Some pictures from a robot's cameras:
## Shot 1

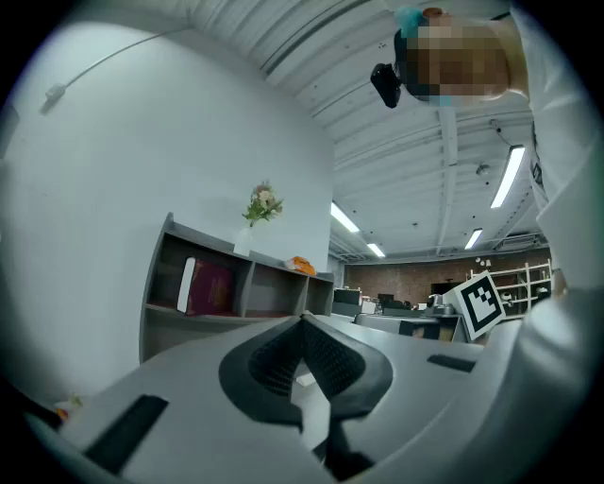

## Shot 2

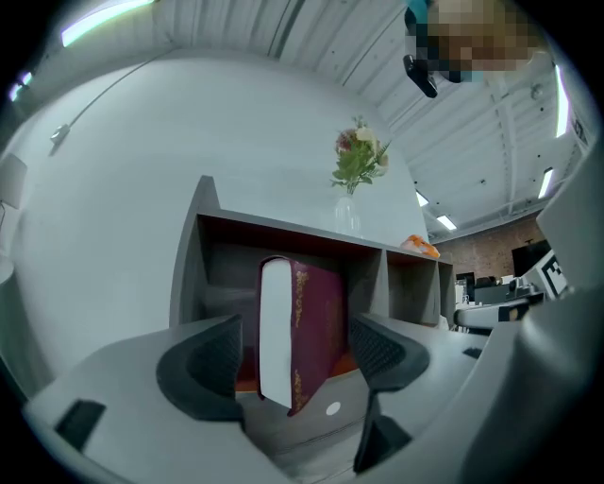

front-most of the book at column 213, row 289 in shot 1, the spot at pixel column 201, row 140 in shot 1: the book at column 213, row 289 in shot 1
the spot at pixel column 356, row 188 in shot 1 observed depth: 230.1 centimeters
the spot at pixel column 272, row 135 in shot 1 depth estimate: 84.2 centimeters
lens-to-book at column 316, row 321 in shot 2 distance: 15.1 centimeters
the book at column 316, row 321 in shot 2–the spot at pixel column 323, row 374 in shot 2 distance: 8.0 centimeters
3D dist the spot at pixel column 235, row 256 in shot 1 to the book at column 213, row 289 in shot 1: 13.1 centimeters
